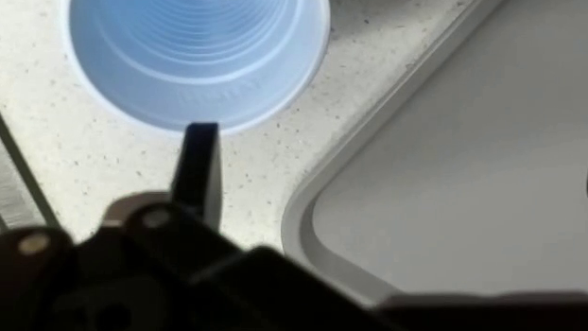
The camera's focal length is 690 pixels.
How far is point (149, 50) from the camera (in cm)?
28.9
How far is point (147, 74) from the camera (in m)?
0.277
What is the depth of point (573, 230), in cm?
44.8
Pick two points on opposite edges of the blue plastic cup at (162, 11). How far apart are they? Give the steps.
Physical size ≈ 9.1 cm
Opposite edges: (66, 8), (329, 18)
Size in the image = √((329 − 66)² + (18 − 8)²) = 263 px
